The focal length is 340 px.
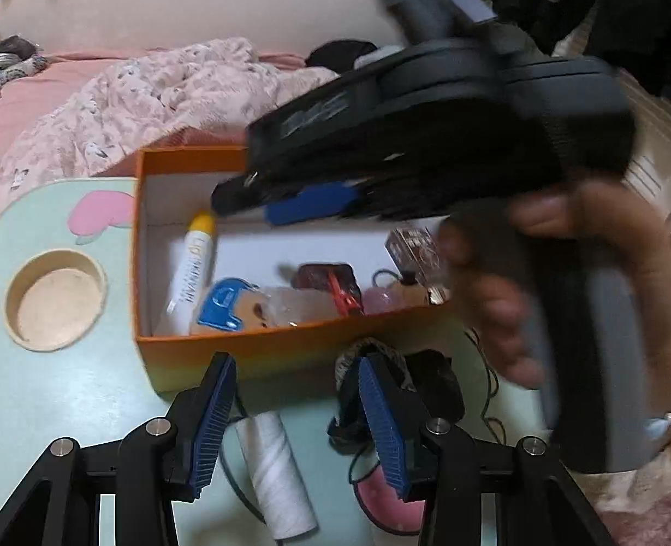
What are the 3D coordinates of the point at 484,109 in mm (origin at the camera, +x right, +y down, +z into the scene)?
(36, -38, 67)

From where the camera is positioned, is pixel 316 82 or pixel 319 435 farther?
pixel 316 82

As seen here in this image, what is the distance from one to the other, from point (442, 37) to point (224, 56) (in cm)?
104.5

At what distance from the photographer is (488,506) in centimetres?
17.0

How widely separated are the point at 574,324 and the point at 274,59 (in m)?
1.311

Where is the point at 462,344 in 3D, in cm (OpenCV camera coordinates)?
(10.2, 5.6, 25.2)

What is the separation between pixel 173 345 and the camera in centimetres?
11.8

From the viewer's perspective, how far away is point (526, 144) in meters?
0.071

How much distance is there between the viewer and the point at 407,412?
8.4 centimetres

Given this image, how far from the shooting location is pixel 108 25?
77.3 cm

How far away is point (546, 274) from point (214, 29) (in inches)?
52.87

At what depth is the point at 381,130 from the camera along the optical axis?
8.0cm

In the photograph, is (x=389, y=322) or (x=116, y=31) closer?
(x=389, y=322)

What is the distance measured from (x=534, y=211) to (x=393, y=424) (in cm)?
7.0

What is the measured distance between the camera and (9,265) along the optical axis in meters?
0.146

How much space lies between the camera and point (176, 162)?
0.589 ft
